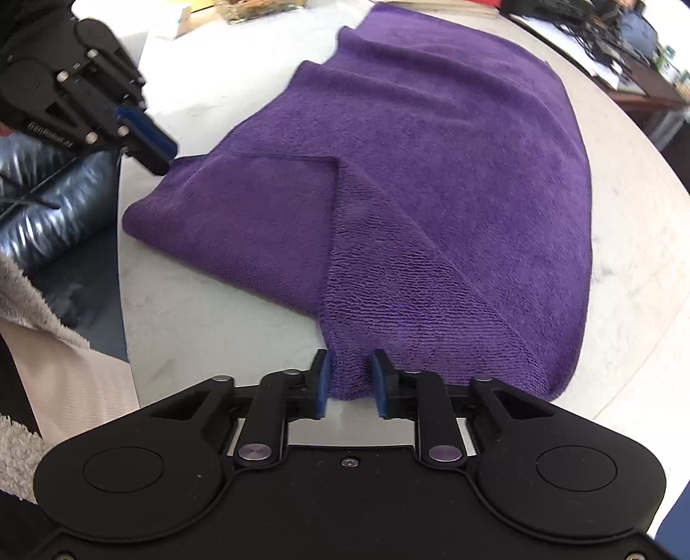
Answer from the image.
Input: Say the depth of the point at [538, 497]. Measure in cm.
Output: It's about 3.9 cm away.
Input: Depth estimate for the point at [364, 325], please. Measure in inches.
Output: The camera is 7.2 in from the point at [364, 325].
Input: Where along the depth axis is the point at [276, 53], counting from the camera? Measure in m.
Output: 0.319 m from the camera.
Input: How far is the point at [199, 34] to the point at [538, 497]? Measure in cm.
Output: My estimate is 62.1 cm.
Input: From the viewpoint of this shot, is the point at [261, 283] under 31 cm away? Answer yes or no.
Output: yes
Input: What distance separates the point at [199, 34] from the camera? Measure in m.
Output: It's roughly 0.366 m from the lens.
